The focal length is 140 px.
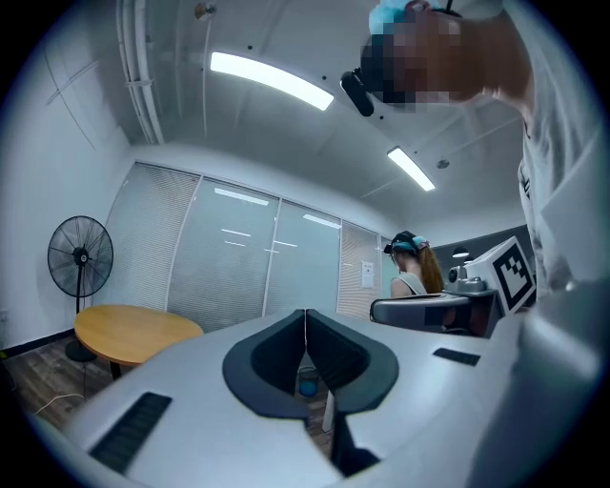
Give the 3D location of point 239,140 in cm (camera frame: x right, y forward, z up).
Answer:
(-100.5, 185.3, 156.9)

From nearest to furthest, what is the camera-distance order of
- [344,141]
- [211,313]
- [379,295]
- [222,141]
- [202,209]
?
[211,313]
[202,209]
[222,141]
[344,141]
[379,295]

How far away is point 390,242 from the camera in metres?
3.05

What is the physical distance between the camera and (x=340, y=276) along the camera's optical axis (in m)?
2.14

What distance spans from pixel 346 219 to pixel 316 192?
70.1cm

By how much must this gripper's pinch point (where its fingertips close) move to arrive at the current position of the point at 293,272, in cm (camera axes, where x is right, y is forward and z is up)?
(-15.7, 171.0, -34.0)

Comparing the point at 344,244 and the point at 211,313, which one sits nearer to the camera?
the point at 211,313

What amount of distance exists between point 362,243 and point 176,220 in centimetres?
281.3

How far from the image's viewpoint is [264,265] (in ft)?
5.51

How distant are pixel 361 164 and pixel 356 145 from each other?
0.44 meters

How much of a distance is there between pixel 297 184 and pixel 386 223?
2.29 meters

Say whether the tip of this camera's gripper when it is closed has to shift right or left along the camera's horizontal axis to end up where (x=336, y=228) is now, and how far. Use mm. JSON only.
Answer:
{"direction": "right", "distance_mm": 522}

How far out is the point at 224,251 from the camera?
1505mm

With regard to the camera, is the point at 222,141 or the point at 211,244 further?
the point at 222,141

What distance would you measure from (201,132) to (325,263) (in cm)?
276.4

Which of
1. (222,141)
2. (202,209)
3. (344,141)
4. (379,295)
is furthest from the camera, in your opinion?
(379,295)

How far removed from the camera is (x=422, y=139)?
71.14 inches

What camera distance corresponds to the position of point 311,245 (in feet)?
6.65

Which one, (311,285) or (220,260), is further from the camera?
(311,285)

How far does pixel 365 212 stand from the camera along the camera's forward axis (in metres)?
2.82

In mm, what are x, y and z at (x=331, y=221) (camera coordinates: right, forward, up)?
(432, 2301, 326)

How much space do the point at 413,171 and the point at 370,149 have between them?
92.8cm

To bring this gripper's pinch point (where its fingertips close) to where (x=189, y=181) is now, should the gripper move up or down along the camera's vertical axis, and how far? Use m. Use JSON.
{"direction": "up", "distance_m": 0.801}

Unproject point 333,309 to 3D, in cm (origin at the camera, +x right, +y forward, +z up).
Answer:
(41.5, 196.4, -98.9)

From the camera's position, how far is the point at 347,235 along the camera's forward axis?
2.40 m

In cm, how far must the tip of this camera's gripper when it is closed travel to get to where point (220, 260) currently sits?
165.9

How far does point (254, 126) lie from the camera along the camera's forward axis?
198.4 centimetres
